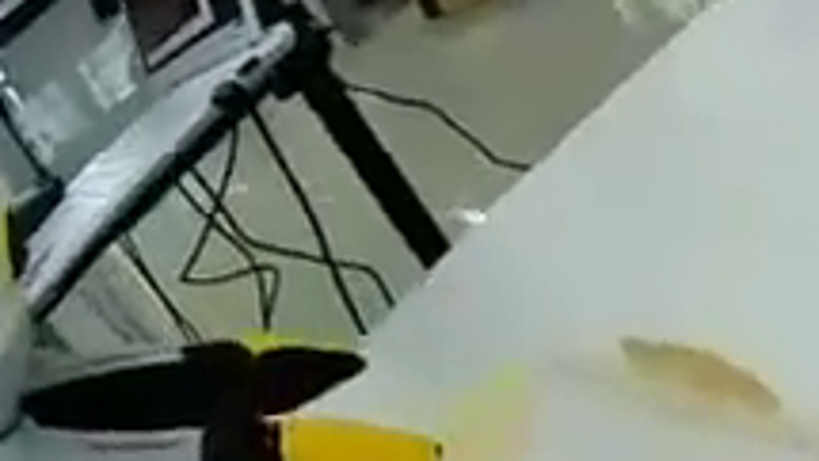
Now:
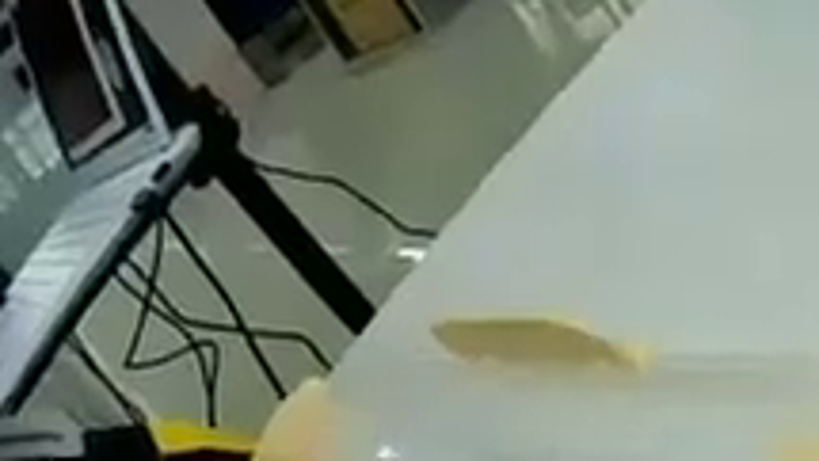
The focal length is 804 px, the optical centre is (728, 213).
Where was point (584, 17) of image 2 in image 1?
out of view
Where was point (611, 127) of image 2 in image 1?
[725, 75]
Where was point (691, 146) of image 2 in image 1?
[814, 96]
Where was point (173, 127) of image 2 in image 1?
[266, 24]
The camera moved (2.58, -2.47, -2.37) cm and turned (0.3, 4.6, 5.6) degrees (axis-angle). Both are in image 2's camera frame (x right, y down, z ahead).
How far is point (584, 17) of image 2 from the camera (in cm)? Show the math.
In image 1: out of view, so can't triangulate
Depth by eye ≈ 315.3 cm
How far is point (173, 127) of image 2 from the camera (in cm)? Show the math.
In image 1: (266, 24)
Lens distortion: too large to triangulate
Depth by eye ≈ 43.4 cm
